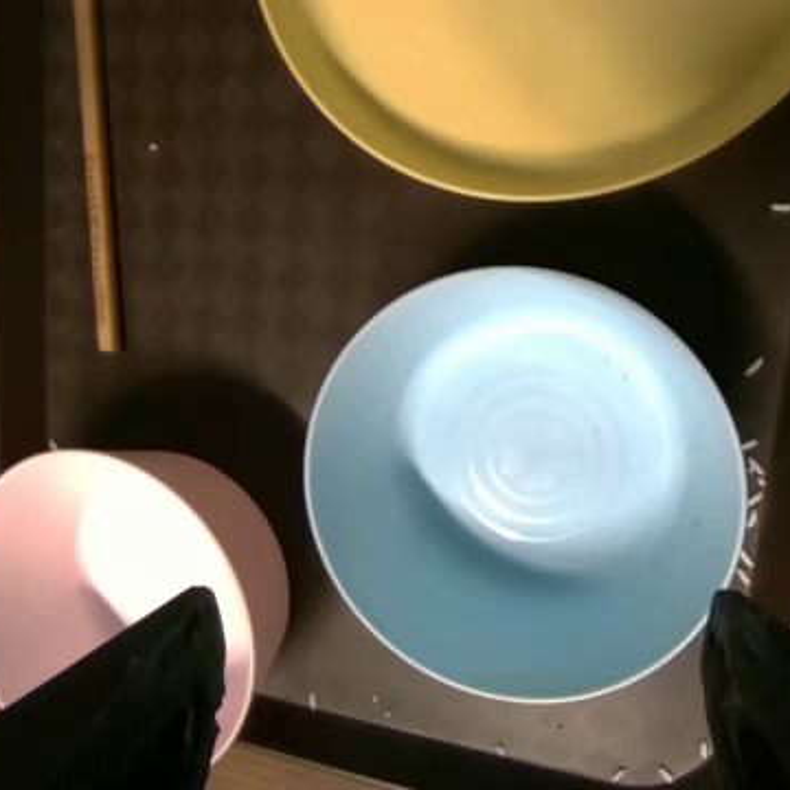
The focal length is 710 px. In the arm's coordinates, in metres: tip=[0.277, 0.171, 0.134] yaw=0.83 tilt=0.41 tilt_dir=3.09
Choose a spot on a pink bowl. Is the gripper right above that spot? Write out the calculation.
Pink bowl: pixel (91, 573)
Where the gripper would land: (574, 452)
Gap right in the image ≈ -0.196 m
Gap up in the image ≈ -0.063 m
Image right, in the arm's axes = (cos(yaw), sin(yaw)) = (cos(0.83), sin(0.83)) = (0.675, 0.738)
Image up, in the arm's axes = (-sin(yaw), cos(yaw)) = (-0.738, 0.675)
Move = gap right × image right + gap up × image up = -0.196 × (0.675, 0.738) + (-0.063) × (-0.738, 0.675) = (-0.086, -0.187) m
Target = tip + move = (0.277, 0.171) + (-0.086, -0.187) = (0.191, -0.016) m
Distance to move = √((-0.086)² + (-0.187)²) = 0.206 m
Lined up (within 0.02 m)? 0.206 ≥ 0.02, so no
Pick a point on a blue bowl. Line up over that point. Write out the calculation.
Blue bowl: pixel (527, 470)
Where the gripper would land: (574, 452)
Gap right in the image ≈ -0.015 m
Gap up in the image ≈ -0.007 m
Image right, in the arm's axes = (cos(yaw), sin(yaw)) = (cos(0.83), sin(0.83)) = (0.675, 0.738)
Image up, in the arm's axes = (-sin(yaw), cos(yaw)) = (-0.738, 0.675)
Move = gap right × image right + gap up × image up = -0.015 × (0.675, 0.738) + (-0.007) × (-0.738, 0.675) = (-0.005, -0.016) m
Target = tip + move = (0.277, 0.171) + (-0.005, -0.016) = (0.272, 0.155) m
Distance to move = √((-0.005)² + (-0.016)²) = 0.017 m
Lined up before the move (within 0.02 m)? 0.017 < 0.02, so yes
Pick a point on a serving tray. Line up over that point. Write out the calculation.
Serving tray: pixel (244, 264)
Where the gripper would land: (574, 452)
Gap right in the image ≈ -0.118 m
Gap up in the image ≈ 0.061 m
Image right, in the arm's axes = (cos(yaw), sin(yaw)) = (cos(0.83), sin(0.83)) = (0.675, 0.738)
Image up, in the arm's axes = (-sin(yaw), cos(yaw)) = (-0.738, 0.675)
Move = gap right × image right + gap up × image up = -0.118 × (0.675, 0.738) + 0.061 × (-0.738, 0.675) = (-0.125, -0.046) m
Target = tip + move = (0.277, 0.171) + (-0.125, -0.046) = (0.152, 0.125) m
Distance to move = √((-0.125)² + (-0.046)²) = 0.133 m
Lined up before the move (within 0.02 m)? 0.133 ≥ 0.02, so no
